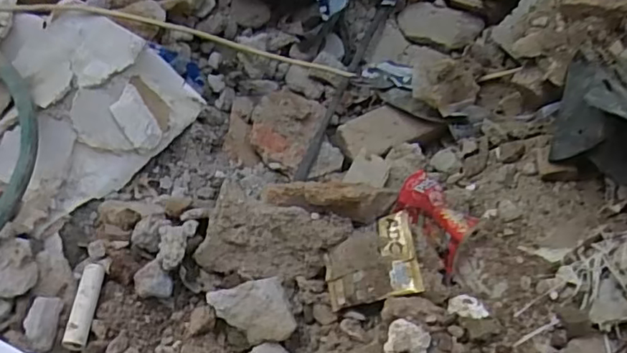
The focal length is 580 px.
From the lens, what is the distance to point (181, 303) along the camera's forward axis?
2.132ft

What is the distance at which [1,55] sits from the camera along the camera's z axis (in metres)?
0.704

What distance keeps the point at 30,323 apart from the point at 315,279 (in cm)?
29.5

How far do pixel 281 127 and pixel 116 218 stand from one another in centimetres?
24.9

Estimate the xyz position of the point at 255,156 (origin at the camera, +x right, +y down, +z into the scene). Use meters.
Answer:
(-0.079, -0.027, 0.792)

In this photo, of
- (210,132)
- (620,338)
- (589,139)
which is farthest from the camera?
(210,132)

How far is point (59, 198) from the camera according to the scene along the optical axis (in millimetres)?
678

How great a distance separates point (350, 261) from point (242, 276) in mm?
130

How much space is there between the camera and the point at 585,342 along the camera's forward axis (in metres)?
0.544

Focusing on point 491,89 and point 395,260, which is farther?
point 491,89

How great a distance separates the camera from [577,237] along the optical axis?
1.929ft

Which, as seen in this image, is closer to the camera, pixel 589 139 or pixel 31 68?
pixel 589 139

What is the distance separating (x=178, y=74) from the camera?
0.731 meters

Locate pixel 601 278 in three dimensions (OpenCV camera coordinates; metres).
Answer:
(0.280, 0.099, 0.561)

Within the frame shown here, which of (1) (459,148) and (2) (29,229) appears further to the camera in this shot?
(1) (459,148)

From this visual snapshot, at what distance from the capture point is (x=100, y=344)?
599 mm

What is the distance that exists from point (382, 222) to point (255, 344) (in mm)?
190

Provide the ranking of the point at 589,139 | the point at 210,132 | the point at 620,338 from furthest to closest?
the point at 210,132, the point at 589,139, the point at 620,338

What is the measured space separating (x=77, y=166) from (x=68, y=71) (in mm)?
117

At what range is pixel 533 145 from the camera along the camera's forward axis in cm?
71.3

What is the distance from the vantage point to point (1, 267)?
58.2 centimetres

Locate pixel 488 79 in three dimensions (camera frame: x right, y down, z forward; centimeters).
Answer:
(24.3, -13.4, 80.1)

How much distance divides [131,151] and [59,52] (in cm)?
15.8
